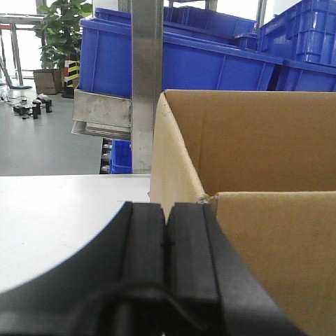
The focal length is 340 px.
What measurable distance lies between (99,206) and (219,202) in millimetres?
503

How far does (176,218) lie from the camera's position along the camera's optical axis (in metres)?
0.097

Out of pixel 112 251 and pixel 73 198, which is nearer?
pixel 112 251

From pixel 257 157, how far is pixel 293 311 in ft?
0.943

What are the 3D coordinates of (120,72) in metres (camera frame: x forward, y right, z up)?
(0.759, -0.105, 0.213)

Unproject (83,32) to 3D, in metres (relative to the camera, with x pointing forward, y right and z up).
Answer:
(0.721, -0.180, 0.287)

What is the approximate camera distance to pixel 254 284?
74mm

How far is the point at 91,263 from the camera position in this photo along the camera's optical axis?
7.5 cm

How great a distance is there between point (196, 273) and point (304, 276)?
0.155 meters

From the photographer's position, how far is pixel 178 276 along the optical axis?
0.075m

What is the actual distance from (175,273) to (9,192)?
0.683 m

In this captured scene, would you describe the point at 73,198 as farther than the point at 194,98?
Yes

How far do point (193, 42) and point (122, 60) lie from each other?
159 mm

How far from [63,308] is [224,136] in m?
0.426

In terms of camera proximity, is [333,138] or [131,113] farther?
[131,113]

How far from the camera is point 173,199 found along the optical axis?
0.952ft

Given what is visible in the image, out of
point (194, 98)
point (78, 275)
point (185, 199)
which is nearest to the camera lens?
point (78, 275)

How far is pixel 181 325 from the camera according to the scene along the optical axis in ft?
0.230

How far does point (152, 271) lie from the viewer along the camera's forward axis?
0.253 feet

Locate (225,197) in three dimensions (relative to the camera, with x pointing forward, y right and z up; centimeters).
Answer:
(17.9, 3.0, -1.5)

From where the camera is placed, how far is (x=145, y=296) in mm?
68

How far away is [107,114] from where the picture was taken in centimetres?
79.0

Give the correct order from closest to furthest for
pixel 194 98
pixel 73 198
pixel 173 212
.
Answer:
1. pixel 173 212
2. pixel 194 98
3. pixel 73 198
